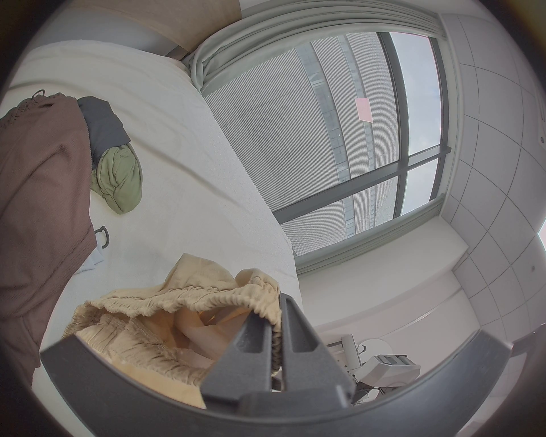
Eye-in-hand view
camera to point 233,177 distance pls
~799 millimetres

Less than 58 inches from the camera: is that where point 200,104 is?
yes

